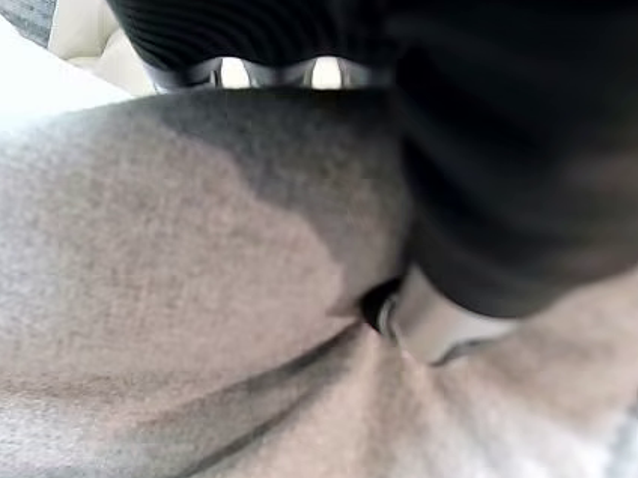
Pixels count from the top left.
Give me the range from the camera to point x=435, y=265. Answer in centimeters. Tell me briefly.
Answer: Looking through the camera, point x=435, y=265 is about 8.0 centimeters away.
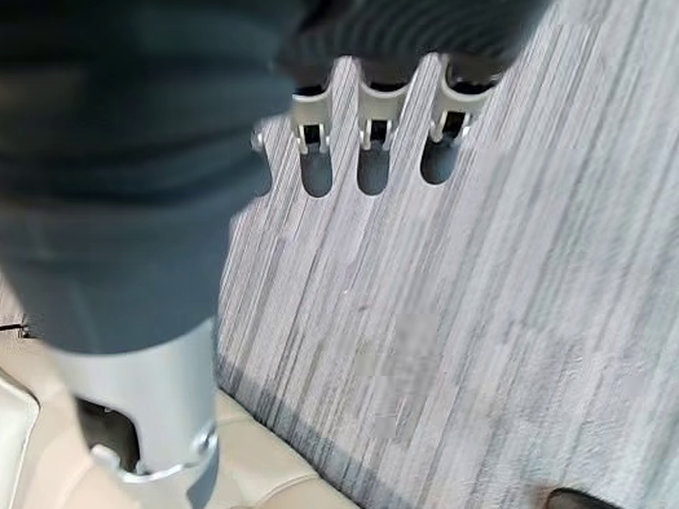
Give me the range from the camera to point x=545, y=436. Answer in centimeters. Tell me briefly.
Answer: Looking through the camera, point x=545, y=436 is about 58.0 centimeters away.
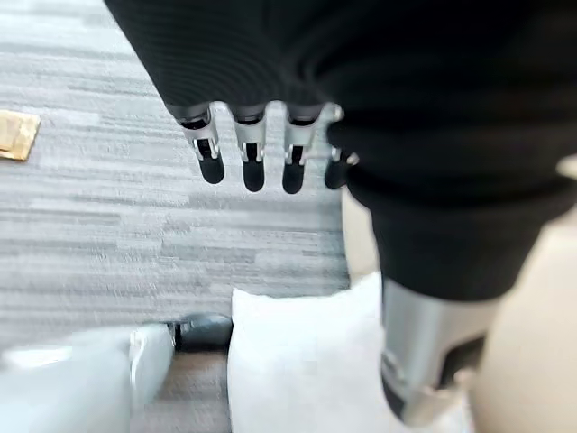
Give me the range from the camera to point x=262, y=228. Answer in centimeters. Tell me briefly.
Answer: Looking through the camera, point x=262, y=228 is about 60.5 centimeters away.
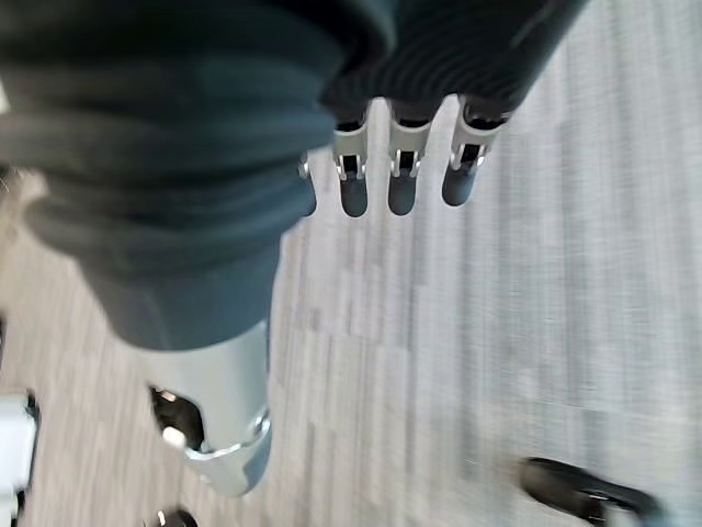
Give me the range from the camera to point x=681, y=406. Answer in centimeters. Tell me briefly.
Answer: Looking through the camera, point x=681, y=406 is about 45.6 centimeters away.
